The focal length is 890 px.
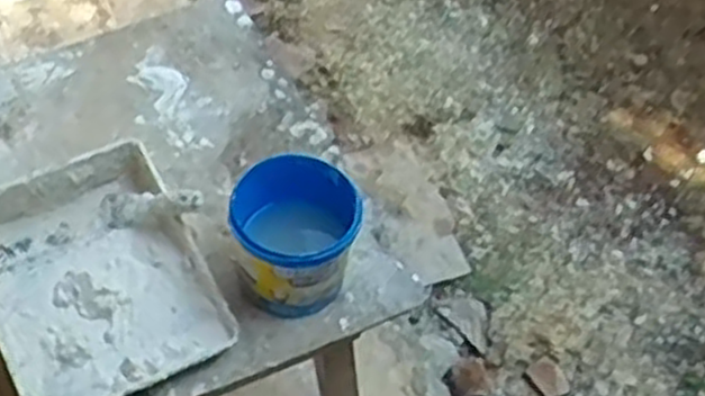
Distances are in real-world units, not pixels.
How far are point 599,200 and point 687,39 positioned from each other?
716 mm

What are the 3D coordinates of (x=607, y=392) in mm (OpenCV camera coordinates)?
(533, 407, 1884)

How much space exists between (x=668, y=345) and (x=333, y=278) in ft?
3.637

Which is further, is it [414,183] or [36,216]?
[414,183]

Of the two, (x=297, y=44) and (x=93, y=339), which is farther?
(x=297, y=44)

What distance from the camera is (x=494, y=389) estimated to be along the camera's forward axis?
1.864 meters

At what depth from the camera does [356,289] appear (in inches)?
48.21

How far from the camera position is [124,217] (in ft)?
4.079

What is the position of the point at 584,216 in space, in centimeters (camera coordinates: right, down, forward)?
(55.2, 4.6, 216.6)

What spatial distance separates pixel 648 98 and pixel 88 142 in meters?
1.580

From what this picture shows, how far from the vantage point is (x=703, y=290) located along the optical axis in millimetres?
2070

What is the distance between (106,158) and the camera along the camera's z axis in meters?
1.280

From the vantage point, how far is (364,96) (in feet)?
7.748

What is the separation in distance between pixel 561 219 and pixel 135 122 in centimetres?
113.7

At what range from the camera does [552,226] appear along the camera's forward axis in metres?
2.129

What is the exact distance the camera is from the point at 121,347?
1.128 meters

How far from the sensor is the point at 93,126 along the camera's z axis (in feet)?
4.593

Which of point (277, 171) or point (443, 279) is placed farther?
point (443, 279)

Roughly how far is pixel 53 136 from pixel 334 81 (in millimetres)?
1146

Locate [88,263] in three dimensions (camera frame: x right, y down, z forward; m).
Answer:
(-0.364, 0.090, 1.201)

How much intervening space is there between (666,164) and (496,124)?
1.414 ft

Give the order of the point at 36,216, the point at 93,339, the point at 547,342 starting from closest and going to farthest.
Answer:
1. the point at 93,339
2. the point at 36,216
3. the point at 547,342

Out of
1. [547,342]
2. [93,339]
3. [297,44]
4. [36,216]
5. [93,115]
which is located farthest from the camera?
[297,44]
